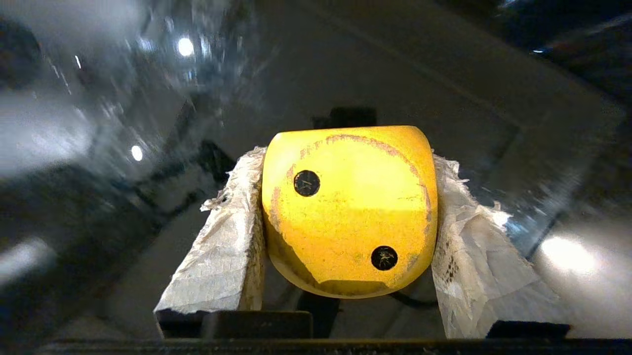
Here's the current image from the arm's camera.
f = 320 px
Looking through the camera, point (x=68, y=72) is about 185 millimetres away.
